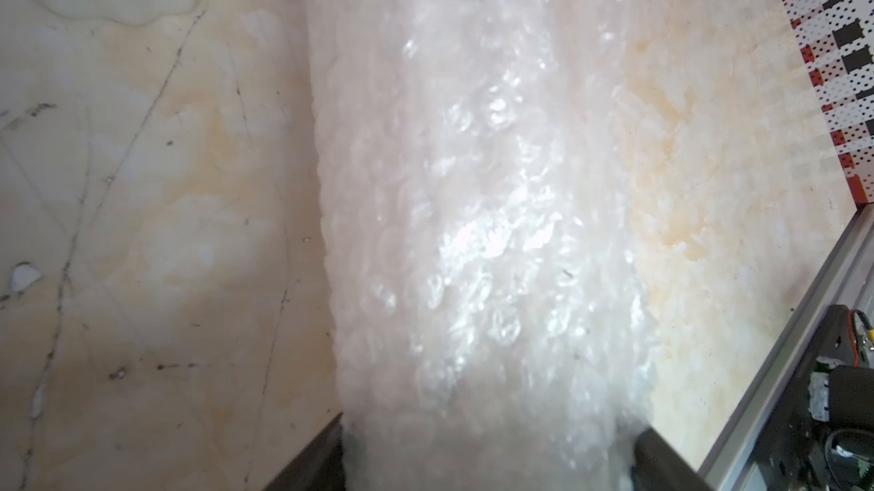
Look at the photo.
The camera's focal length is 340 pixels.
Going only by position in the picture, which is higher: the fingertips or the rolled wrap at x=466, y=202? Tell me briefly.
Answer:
In the picture, the rolled wrap at x=466, y=202 appears higher than the fingertips.
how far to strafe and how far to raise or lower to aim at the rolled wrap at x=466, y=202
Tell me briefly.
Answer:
0.004 m left and 0.064 m up.
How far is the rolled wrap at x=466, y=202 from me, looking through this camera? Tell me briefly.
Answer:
That's 0.067 m.
